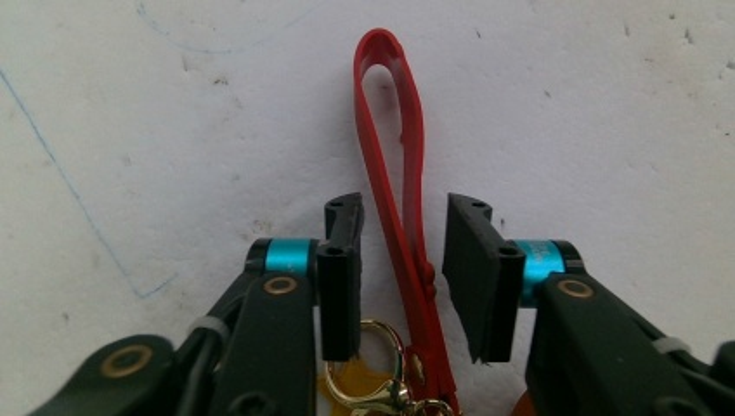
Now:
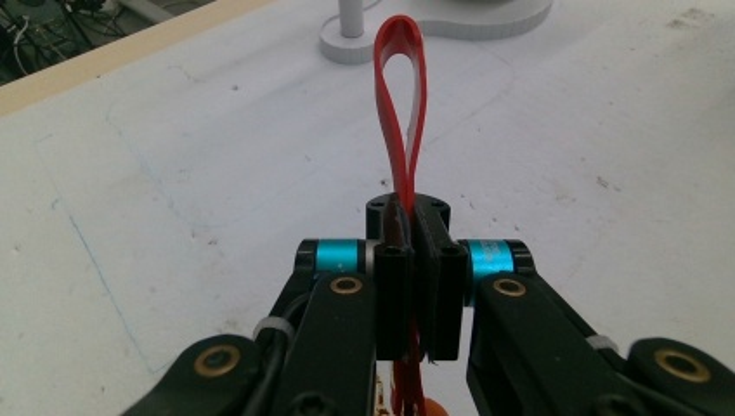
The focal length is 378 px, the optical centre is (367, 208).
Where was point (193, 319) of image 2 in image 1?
[199, 215]
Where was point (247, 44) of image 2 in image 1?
out of view
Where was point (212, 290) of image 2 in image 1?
[226, 166]
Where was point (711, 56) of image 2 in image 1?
out of view
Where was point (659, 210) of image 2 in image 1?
out of view
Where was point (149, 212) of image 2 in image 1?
[106, 21]
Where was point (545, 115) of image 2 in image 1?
out of view
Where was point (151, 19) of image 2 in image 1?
out of view
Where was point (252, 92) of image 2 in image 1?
out of view
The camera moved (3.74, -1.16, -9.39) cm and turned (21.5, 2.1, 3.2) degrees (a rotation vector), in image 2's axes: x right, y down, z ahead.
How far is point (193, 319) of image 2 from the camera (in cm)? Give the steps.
Same point in image 1: (199, 215)
Lens distortion: small
Without the rotation = (199, 215) rotated by (-21.5, -2.1, -3.2) degrees = (171, 378)
Parallax in y = 378 - 319 = 59 px
Pixels from centre = 378 - 208 = 170 px
Depth = (focal length * move down - pixels from centre * move ahead) / parallax = (378 * (-1.16) - 170 * (-9.39)) / 59 = (-438.48 - (-1596.3)) / 59 = 1157.82 / 59 = 19.6 cm
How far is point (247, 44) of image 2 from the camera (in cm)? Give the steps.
Same point in image 1: out of view, so can't triangulate
Estimated depth: about 34.1 cm
